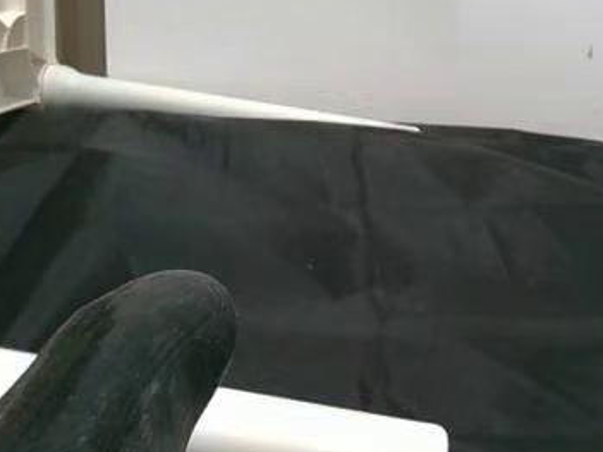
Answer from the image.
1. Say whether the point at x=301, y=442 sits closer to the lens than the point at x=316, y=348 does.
yep
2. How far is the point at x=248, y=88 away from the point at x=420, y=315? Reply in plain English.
It comes to 43.7 cm.
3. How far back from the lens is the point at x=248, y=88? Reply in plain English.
It's about 75.2 cm away.
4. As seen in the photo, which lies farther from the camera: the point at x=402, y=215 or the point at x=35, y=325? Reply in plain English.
That's the point at x=402, y=215.
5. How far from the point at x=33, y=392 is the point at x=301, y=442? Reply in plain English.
roughly 19.5 cm
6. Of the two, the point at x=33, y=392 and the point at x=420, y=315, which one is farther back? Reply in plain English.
Probably the point at x=420, y=315.
